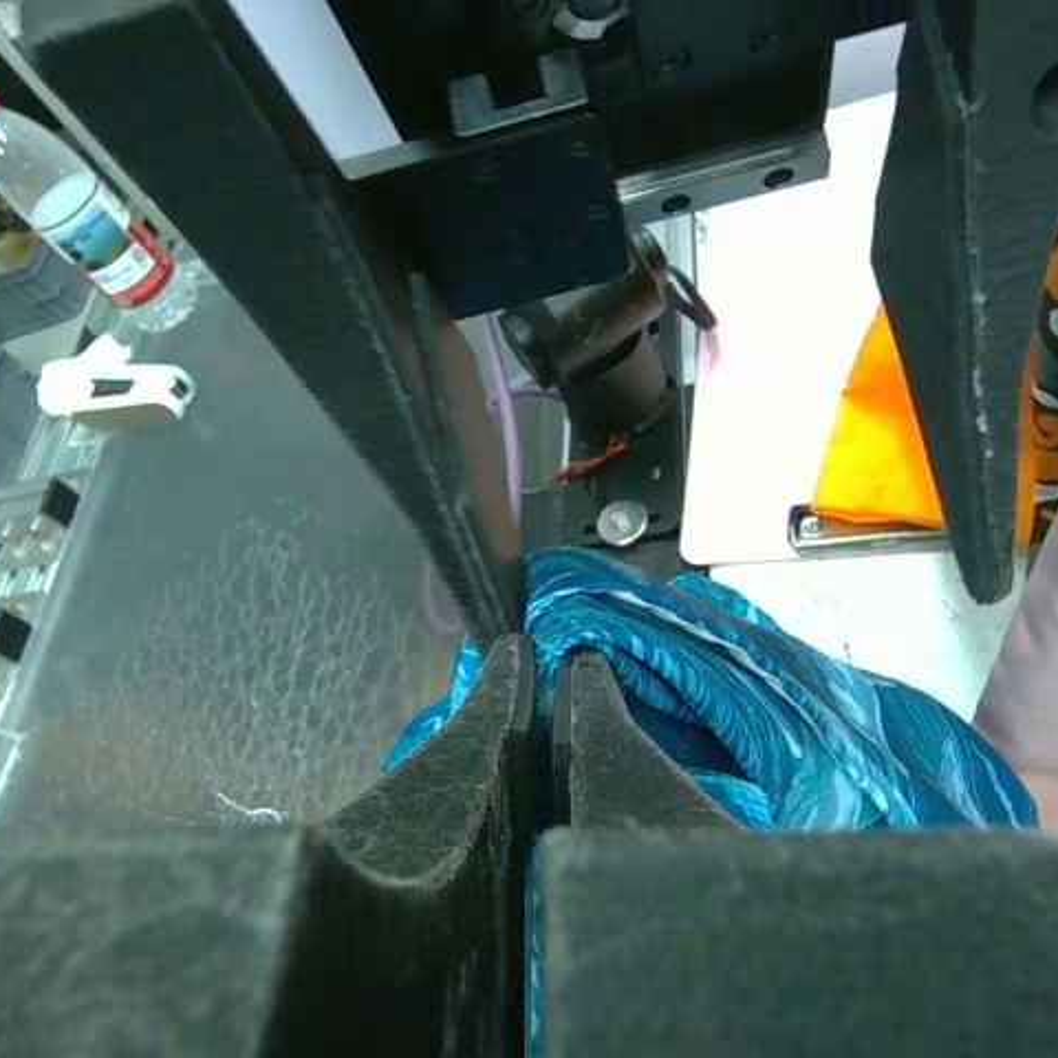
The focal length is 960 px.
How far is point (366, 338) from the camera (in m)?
0.13
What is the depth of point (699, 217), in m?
0.67
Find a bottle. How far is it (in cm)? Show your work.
Location: (40, 175)
Edges: (37, 230), (96, 174)
Size in pixels = √((96 - 37)² + (230 - 174)²) = 81 px
True size ≈ 6.3 cm
Distance from the camera = focal length · true size / size in pixels = 960 · 6.3 / 81 = 74.7 cm
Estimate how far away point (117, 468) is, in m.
0.76
